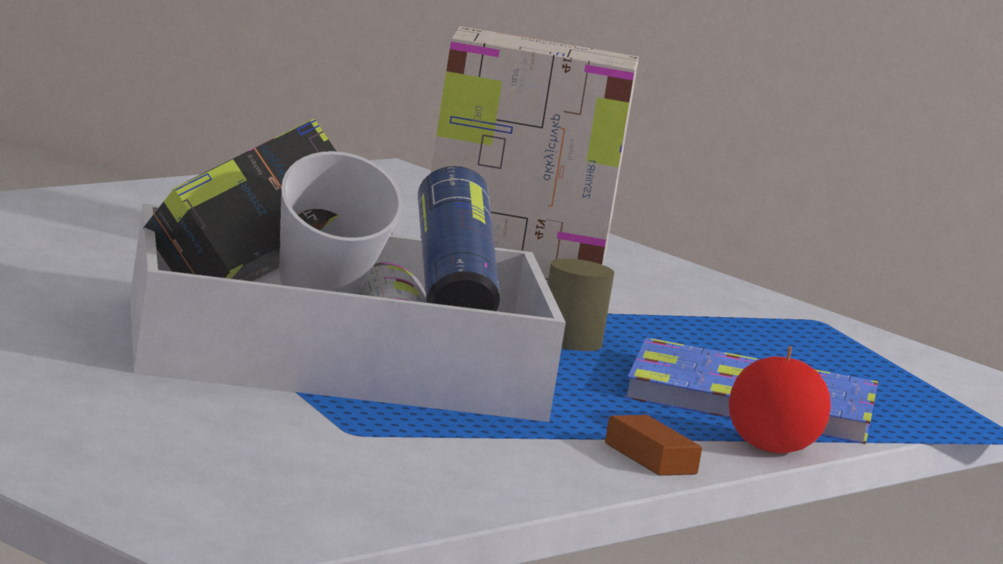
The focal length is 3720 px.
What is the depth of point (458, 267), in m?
2.671
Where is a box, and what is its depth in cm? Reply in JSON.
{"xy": [236, 210], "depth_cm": 269.9}
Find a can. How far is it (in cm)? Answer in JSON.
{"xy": [458, 240], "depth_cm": 269.5}
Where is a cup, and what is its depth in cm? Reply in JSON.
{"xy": [346, 235], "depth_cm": 274.3}
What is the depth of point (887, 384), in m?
2.930
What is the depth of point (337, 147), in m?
6.562
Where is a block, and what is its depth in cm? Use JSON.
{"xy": [653, 445], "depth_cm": 259.5}
